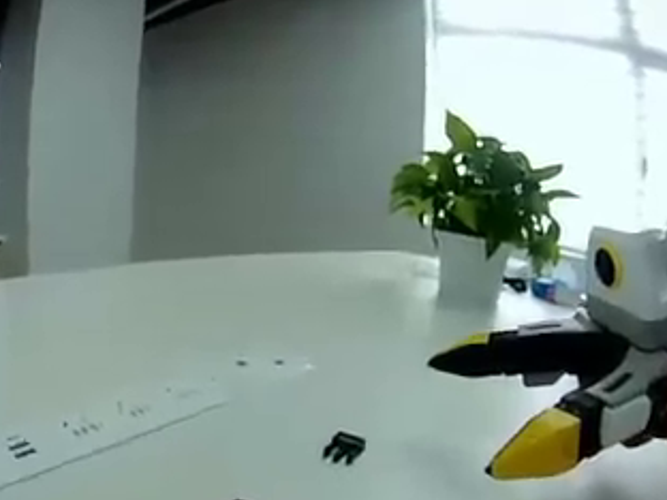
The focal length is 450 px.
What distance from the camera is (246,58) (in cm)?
295.9

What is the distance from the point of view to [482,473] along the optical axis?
9.79 inches

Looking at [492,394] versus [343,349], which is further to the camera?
[343,349]

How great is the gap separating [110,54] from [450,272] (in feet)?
7.987

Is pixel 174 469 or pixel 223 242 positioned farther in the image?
pixel 223 242

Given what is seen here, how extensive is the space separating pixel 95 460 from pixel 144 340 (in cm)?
21.6

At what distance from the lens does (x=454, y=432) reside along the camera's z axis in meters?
0.302

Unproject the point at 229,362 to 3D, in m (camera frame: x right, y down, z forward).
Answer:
(-0.090, 0.097, 0.379)

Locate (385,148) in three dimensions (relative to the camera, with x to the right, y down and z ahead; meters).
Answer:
(0.313, -0.579, 2.536)

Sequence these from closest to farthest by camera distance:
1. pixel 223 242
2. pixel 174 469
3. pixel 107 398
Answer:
pixel 174 469, pixel 107 398, pixel 223 242

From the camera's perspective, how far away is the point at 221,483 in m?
0.203

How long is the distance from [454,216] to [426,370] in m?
0.533

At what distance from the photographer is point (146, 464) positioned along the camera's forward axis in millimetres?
207

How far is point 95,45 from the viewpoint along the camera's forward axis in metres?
2.255

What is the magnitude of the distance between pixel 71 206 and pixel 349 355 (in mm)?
2383

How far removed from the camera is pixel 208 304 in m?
0.584

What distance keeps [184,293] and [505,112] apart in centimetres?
217.8

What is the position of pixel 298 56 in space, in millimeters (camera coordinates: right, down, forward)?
(-153, -1263, 2763)

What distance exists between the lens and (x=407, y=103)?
8.089ft

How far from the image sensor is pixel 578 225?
2109 millimetres

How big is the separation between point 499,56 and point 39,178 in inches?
101.47

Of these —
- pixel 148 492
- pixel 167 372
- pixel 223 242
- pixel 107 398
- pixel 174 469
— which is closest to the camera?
pixel 148 492

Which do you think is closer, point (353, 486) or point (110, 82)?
point (353, 486)
